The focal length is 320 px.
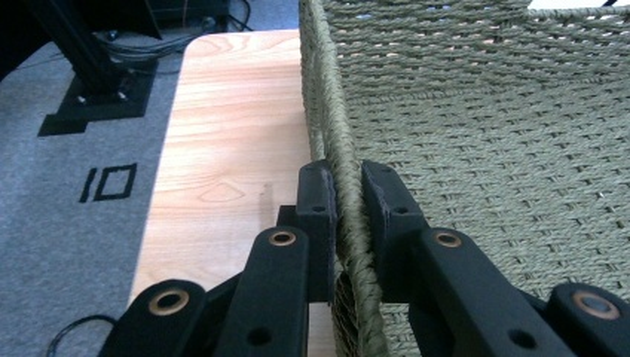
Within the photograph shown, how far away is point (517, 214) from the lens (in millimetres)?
191

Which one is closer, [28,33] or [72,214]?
[72,214]

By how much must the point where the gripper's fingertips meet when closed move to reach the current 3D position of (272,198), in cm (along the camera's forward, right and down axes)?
(10.7, -3.8, 0.7)

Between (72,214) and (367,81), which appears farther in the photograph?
(72,214)

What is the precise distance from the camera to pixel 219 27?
1.358 m

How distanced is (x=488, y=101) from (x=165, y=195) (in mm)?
244

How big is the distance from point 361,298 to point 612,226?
19.7 centimetres

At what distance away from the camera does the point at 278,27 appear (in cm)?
139.1

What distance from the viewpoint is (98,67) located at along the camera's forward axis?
40.87 inches

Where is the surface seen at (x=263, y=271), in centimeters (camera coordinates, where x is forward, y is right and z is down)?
(6.2, -1.0, 1.8)

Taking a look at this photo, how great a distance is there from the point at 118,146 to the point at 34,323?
1.699ft

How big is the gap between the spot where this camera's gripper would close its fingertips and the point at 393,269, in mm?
40

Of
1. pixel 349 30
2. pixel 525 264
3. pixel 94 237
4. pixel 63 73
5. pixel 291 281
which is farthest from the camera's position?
pixel 63 73

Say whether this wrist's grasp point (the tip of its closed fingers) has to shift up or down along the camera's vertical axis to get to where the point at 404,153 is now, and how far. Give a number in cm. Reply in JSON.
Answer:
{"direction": "up", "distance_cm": 2.3}

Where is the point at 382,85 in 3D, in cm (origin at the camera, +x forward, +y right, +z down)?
(23.9, 5.1, -6.9)

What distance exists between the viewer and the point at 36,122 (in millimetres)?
1082

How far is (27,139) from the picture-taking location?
3.417ft

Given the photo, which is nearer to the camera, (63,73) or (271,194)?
(271,194)

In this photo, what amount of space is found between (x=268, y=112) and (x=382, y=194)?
19.8 cm

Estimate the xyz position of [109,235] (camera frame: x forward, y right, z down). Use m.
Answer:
(0.848, -0.542, 0.153)

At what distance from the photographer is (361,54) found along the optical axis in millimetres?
214

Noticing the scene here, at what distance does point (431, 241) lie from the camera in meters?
0.069

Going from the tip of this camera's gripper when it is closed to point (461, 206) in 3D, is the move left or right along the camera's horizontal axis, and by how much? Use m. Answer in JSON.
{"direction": "right", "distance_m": 0.079}

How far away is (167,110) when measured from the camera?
1095mm

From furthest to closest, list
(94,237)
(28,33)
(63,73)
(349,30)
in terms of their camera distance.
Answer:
1. (63,73)
2. (28,33)
3. (94,237)
4. (349,30)

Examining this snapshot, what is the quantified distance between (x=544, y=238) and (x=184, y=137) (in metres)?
0.252

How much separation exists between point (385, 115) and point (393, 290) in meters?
0.181
